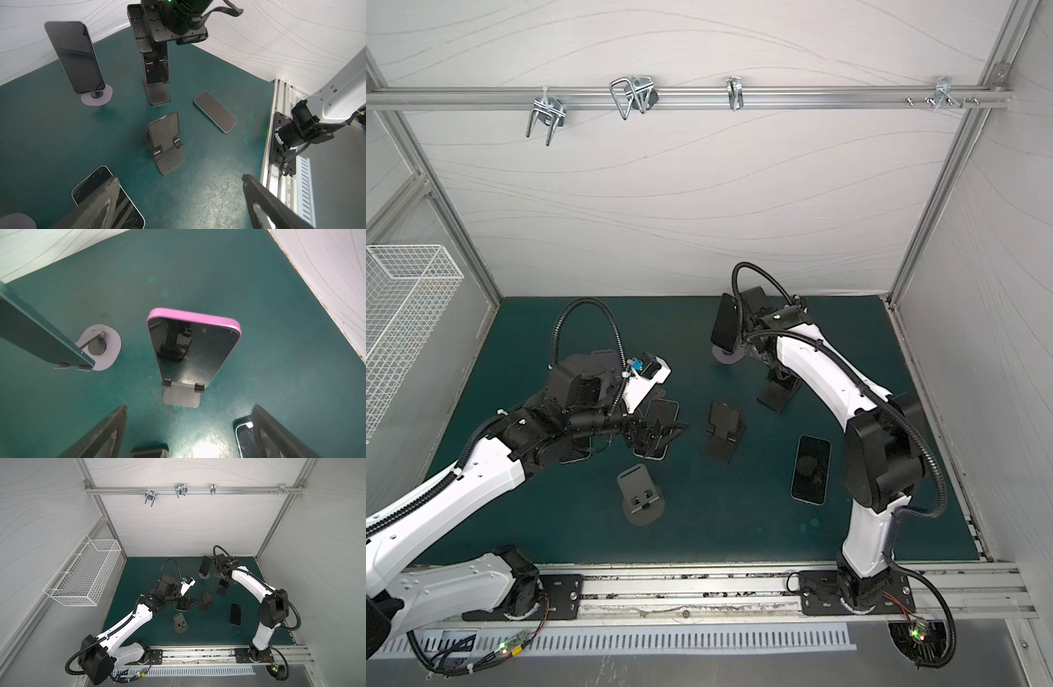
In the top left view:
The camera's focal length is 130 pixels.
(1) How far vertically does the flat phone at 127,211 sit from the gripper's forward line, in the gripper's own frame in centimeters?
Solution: 19.5 centimetres down
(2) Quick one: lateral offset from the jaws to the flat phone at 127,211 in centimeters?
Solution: 10.4 centimetres to the left
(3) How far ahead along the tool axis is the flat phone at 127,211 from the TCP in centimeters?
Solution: 8.5 centimetres
